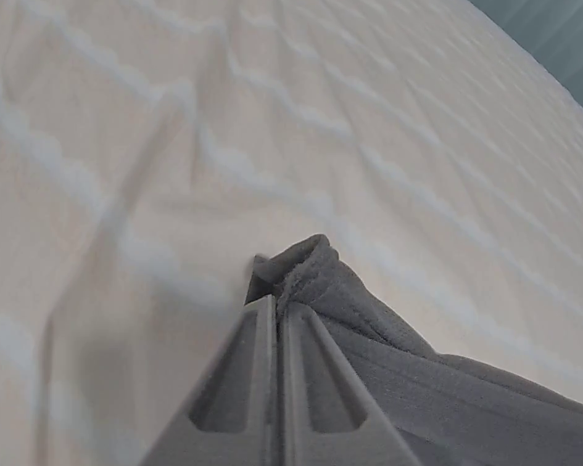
Question: Is point 260,52 nearer the camera than point 556,129, or is it the reverse? Answer in a sentence.
Answer: Point 260,52 sits closer.

Question: How distant is point 71,202 from point 260,52? Answer in a sentence.
Answer: It comes to 193 millimeters.

Question: Which lies at a shorter distance from the camera: point 434,94 or point 71,202? Answer in a sentence.
Answer: Pretty sure it's point 71,202.

Question: Can you estimate how far point 556,129 is from point 494,273? Tell me briefly.
Answer: About 540 millimeters, straight-line.

Question: What's the distance from my viewpoint to point 13,77? Answer in a sentence.
Answer: It's about 142 millimeters away.

Question: From the viewpoint of this shot, is point 494,273 under 610 millimeters away? Answer yes or no.
Answer: yes

